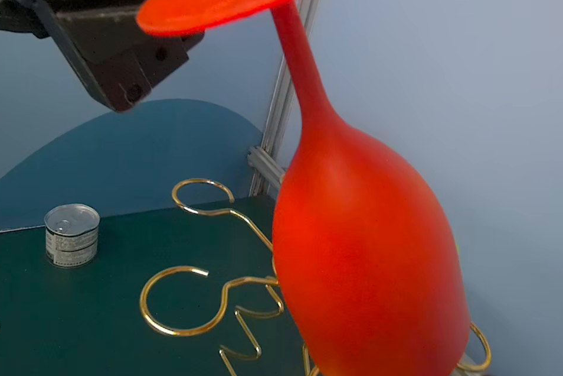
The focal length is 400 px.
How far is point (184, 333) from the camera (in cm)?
56.0
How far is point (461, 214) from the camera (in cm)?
59.9
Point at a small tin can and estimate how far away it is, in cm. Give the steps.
Position in the image: (70, 220)
Edge pixels: (72, 204), (72, 267)
Span in pixels = 267 - 204 = 63 px
True span ≈ 9.4 cm
Distance from the camera = focal length × true span / span in pixels = 400 × 9.4 / 63 = 59.7 cm
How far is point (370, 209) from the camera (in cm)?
13.9
